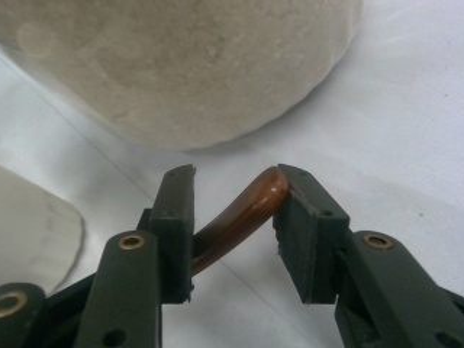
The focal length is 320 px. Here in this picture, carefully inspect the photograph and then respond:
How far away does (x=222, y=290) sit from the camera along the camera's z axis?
13.4cm

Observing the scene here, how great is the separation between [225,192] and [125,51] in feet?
0.270

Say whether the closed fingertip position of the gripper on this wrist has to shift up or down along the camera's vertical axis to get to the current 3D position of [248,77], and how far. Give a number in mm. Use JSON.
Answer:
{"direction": "up", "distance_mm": 42}

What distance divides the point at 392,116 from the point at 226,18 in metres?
0.087

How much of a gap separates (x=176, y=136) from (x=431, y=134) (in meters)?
0.105

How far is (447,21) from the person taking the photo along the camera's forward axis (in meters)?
0.154

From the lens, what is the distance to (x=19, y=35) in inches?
3.70

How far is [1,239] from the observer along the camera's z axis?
0.131m

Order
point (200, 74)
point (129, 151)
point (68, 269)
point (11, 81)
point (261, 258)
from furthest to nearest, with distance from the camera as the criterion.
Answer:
point (11, 81)
point (129, 151)
point (68, 269)
point (261, 258)
point (200, 74)

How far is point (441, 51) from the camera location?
14.7 centimetres

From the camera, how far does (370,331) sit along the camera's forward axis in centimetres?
6.5

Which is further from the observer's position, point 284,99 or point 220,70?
point 284,99

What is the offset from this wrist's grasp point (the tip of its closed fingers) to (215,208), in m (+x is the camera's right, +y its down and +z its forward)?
(-0.008, 0.010, 0.042)

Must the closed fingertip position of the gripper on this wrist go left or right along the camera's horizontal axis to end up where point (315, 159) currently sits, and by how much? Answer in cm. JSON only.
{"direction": "right", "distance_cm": 3.8}

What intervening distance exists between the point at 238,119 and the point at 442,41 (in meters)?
0.100

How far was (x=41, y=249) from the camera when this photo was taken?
0.491ft

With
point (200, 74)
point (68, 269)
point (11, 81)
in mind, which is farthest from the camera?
point (11, 81)

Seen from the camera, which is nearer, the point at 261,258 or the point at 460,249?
the point at 460,249

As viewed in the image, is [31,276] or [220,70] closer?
[220,70]

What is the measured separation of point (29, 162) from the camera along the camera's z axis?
24.6cm

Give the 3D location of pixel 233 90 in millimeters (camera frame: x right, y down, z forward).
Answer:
(0, -31, 119)

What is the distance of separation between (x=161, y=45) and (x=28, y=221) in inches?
4.28

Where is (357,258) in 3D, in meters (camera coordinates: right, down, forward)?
(0.026, 0.018, 0.068)

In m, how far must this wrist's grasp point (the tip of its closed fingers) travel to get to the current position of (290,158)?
0.049

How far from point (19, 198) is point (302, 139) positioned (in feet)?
0.454

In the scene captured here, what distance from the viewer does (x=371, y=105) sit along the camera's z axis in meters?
0.148

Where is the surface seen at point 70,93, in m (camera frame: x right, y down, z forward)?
(-0.067, -0.033, 0.124)
